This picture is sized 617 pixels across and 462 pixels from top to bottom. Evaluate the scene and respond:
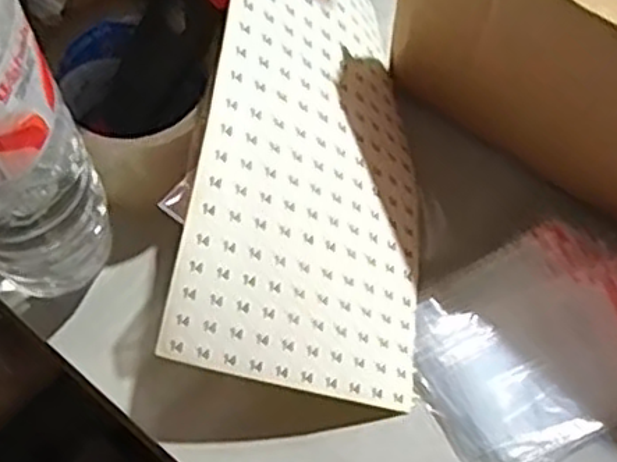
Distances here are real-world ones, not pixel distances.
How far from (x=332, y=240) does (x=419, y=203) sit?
6.8 cm

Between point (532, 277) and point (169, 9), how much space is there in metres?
0.219

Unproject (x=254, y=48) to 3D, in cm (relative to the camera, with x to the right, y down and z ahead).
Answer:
(-2.4, -8.0, 37.8)

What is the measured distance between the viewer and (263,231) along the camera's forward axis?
1.184ft

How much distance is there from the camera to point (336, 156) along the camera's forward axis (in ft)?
1.281

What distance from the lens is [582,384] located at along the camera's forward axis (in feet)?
1.227

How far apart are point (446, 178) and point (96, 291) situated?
19.1cm

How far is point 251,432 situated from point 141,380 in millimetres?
60

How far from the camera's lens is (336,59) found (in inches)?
16.27

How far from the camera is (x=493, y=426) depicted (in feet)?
1.206

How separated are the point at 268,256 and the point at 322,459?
0.097m

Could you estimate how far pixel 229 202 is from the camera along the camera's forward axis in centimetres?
35.7

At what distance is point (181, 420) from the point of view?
1.241 feet

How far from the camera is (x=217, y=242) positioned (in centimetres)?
35.3

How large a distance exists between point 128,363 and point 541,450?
19.8 centimetres

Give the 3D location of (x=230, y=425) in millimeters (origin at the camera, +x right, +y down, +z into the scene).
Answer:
(-37, 92, 376)

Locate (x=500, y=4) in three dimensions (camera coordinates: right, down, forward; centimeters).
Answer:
(8.0, -9.2, 36.0)

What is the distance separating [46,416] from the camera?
70.7 cm
